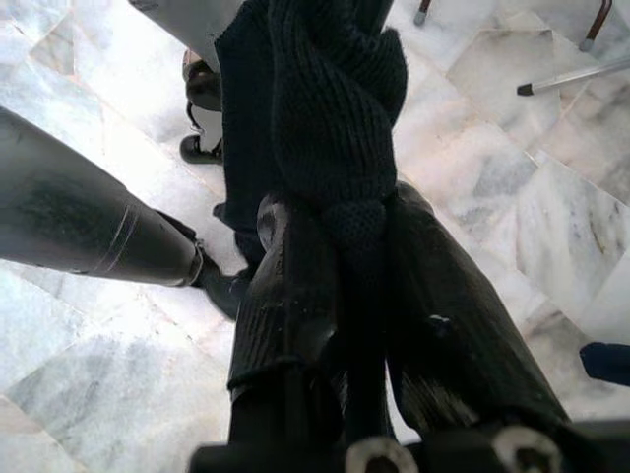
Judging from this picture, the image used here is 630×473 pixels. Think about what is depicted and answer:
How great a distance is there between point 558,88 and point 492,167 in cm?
25.4

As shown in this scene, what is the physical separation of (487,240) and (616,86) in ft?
1.853

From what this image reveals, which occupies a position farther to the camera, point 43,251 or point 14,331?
point 14,331

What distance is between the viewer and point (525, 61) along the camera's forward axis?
100.6cm

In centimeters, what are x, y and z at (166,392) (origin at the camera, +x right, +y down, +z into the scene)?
(-30.8, 33.5, 80.3)

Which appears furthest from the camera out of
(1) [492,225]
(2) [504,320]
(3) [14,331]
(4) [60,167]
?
(1) [492,225]

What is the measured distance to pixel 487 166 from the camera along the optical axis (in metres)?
0.963

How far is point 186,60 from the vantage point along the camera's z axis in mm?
510

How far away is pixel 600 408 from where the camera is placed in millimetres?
943

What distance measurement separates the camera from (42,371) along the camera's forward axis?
774mm

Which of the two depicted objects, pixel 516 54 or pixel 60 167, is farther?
pixel 516 54

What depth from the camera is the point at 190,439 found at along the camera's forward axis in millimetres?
800

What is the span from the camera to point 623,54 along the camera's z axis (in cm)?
104.9

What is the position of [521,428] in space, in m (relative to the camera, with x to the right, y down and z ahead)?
(0.033, 0.032, 0.062)

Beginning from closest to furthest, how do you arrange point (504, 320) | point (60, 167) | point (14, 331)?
point (504, 320) < point (60, 167) < point (14, 331)

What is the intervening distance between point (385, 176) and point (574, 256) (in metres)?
1.103

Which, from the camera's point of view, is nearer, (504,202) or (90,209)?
(90,209)

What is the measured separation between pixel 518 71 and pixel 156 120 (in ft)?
2.941

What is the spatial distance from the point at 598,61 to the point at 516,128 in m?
0.315

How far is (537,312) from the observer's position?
37.26 inches

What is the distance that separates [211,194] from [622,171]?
1.041 m

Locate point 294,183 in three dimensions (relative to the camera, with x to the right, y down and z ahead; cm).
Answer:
(-0.4, -0.9, 7.8)

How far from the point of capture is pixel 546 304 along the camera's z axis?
3.122 feet
